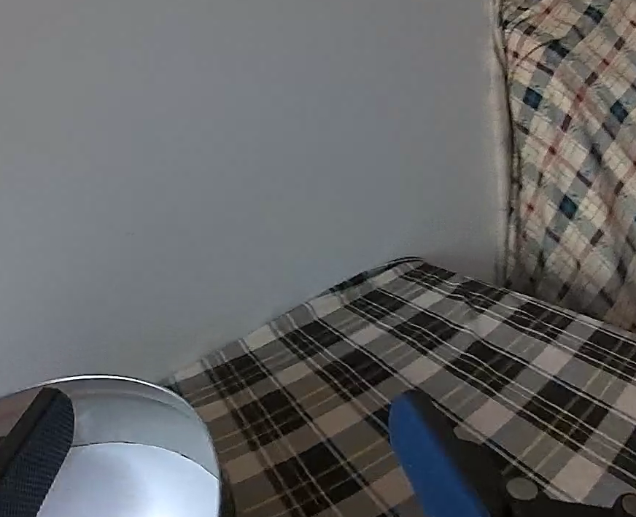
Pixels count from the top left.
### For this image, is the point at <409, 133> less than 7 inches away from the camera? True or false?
false

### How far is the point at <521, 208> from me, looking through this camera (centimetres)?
approximately 51.9 centimetres

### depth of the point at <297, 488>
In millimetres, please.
approximately 215 millimetres

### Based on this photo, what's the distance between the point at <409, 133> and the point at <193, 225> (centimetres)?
approximately 23.4 centimetres

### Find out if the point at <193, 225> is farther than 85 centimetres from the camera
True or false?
false

